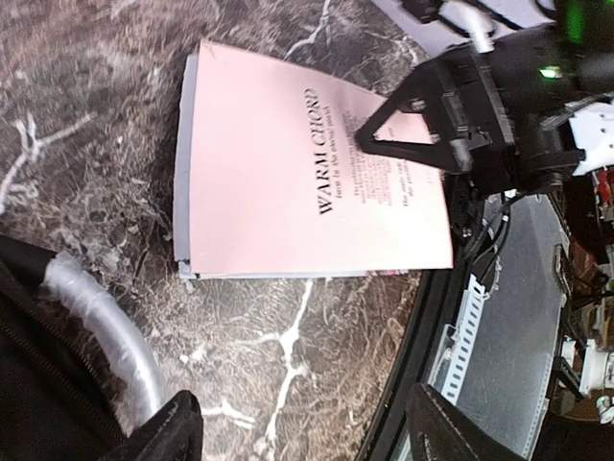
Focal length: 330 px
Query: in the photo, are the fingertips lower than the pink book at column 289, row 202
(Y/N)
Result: Y.
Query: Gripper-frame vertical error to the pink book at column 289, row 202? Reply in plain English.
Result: The TCP, moving up or down in gripper coordinates to center on the pink book at column 289, row 202, needs to go 2.4 cm up.
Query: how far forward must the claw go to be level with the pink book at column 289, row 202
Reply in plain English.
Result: Along the gripper's pointing direction, the pink book at column 289, row 202 lies ahead of the fingertips by 12.2 cm.
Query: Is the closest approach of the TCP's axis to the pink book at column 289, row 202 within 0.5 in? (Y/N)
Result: N
